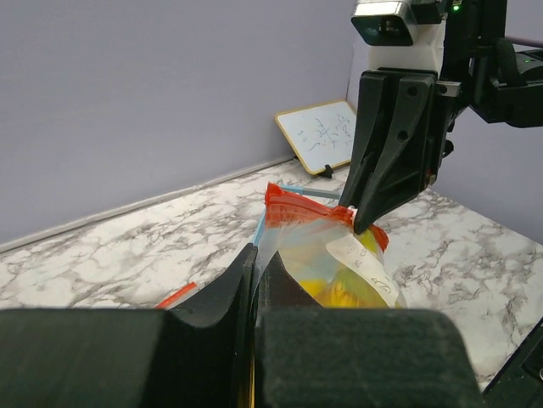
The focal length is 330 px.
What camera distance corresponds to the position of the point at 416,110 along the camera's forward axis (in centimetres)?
24.2

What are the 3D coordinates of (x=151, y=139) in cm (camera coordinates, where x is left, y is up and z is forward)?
(28.7, 16.0, 77.3)

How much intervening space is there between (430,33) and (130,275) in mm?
600

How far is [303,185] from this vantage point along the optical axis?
90.7 cm

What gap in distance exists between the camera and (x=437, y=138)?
268 mm

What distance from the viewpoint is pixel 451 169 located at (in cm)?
88.7

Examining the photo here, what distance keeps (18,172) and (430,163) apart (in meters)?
0.73

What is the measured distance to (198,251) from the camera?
68.4 cm

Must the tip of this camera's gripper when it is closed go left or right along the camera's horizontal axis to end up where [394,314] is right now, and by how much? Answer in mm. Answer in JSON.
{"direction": "right", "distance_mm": 19}

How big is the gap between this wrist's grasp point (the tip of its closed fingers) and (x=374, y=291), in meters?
0.08

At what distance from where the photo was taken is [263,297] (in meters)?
0.09

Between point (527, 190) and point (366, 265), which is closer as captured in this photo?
point (366, 265)

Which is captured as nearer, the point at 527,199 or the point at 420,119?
the point at 420,119

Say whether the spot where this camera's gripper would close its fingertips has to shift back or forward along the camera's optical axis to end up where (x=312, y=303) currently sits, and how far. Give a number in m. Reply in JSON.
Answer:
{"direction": "back", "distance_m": 0.068}

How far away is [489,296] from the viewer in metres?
0.61

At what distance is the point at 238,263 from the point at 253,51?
31.92 inches

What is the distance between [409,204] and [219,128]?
0.53 m

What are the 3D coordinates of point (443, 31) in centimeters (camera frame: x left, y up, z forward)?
(-12.4, 13.0, 24.2)

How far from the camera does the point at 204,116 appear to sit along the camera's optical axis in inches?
32.53

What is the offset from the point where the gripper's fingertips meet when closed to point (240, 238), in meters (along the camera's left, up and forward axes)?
(0.066, -0.046, 0.572)

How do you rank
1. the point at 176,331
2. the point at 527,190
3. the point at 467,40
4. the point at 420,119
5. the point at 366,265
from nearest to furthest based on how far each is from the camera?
1. the point at 176,331
2. the point at 366,265
3. the point at 420,119
4. the point at 467,40
5. the point at 527,190

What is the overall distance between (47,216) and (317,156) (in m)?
0.68

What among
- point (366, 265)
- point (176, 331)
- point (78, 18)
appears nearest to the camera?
point (176, 331)

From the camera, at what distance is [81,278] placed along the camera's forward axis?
61.3 cm

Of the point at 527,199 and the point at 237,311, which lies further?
the point at 527,199

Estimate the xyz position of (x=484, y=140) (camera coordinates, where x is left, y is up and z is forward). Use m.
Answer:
(-0.510, 0.165, 0.799)

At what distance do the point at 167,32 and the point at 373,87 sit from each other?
582 mm
